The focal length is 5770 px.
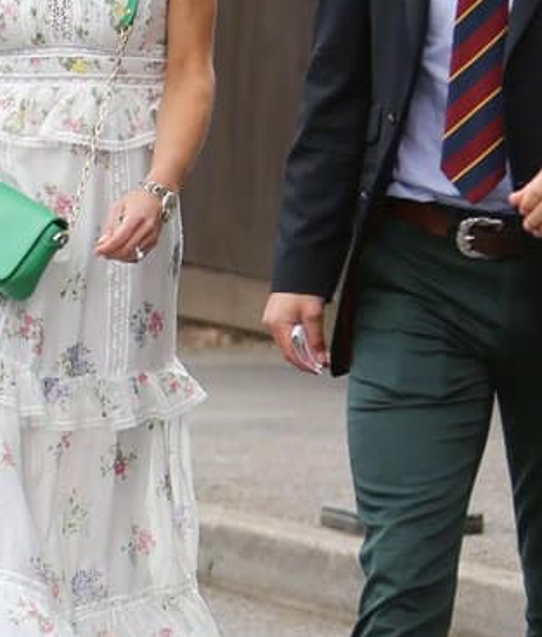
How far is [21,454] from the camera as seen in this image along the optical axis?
976 centimetres

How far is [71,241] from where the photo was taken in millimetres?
9847

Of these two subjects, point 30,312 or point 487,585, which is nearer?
point 30,312

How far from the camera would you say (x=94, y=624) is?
9.94 meters

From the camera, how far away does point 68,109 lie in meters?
9.85

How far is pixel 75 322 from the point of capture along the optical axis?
32.4ft

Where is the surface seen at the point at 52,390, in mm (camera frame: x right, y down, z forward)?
(-372, 122, 9834)

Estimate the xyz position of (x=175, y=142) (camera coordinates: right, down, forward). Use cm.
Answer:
(-16, -30, 985)

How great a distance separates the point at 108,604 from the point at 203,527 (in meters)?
5.45

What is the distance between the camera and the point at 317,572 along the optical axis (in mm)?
14589

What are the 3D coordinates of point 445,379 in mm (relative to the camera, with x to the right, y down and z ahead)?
(266, 93, 8769)

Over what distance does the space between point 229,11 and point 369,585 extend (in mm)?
13636

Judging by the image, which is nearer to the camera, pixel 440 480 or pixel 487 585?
pixel 440 480

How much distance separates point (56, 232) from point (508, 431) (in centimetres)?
97

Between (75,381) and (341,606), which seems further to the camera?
(341,606)

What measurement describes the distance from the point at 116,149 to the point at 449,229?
129 centimetres

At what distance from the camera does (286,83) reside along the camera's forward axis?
21.7 metres

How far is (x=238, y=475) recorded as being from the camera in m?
16.8

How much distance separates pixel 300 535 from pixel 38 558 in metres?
5.17

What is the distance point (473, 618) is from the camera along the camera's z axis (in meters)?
13.8

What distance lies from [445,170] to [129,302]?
1406 millimetres
